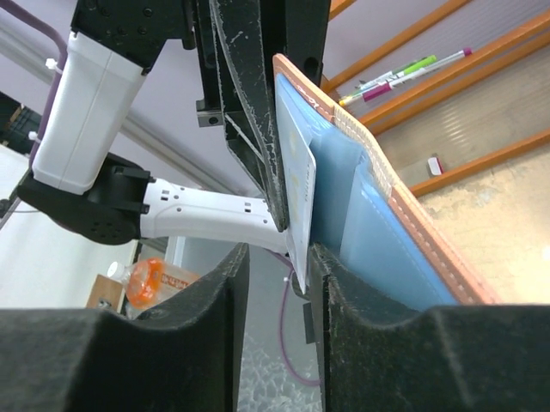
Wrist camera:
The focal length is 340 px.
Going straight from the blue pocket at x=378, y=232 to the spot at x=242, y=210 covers 34.8 cm.
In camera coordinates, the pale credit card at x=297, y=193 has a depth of 14.6 cm.
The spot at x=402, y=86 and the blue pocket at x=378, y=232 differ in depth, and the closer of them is the blue pocket at x=378, y=232.
